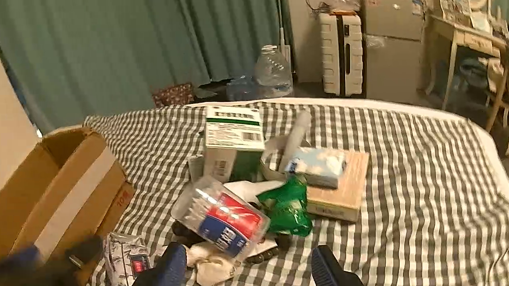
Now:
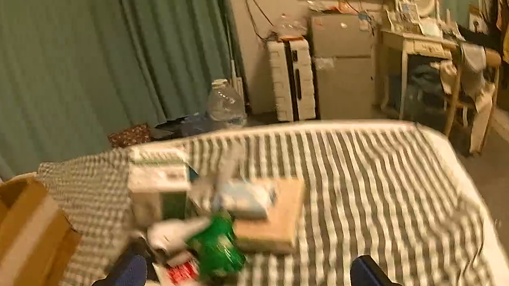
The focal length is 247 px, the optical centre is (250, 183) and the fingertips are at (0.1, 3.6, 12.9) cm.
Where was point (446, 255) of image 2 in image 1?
[483, 245]
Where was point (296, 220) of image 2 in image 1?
[361, 191]
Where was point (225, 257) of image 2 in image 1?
[294, 220]
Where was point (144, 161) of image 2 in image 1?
[220, 119]
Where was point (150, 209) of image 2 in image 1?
[223, 167]
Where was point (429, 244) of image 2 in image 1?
[470, 232]
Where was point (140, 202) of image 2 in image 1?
[211, 158]
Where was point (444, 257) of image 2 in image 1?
[482, 246]
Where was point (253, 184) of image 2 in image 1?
[325, 152]
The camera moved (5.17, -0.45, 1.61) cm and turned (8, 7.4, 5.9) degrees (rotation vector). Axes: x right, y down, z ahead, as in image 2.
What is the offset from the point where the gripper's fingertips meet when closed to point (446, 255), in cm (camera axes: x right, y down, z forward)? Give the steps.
Same point in image 1: (483, 245)
Lens distortion: too large to triangulate
Depth ≈ 20.8 cm
Right of the camera ≈ 22.7 cm
Down from the camera ≈ 8.3 cm
Offset = (right, down, depth) - fingertips = (22.7, 8.3, 20.8) - (0.1, 3.6, 12.9) = (22.6, 4.7, 7.9) cm
Between the fingers? no
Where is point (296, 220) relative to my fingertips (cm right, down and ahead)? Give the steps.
Same point in image 1: (361, 191)
Lens distortion: too large to triangulate
Depth ≈ 28.5 cm
Right of the camera ≈ 5.5 cm
Down from the camera ≈ 4.3 cm
Offset = (right, down, depth) - fingertips = (5.5, 4.3, 28.5) - (0.1, 3.6, 12.9) = (5.4, 0.7, 15.6) cm
Between the fingers? no
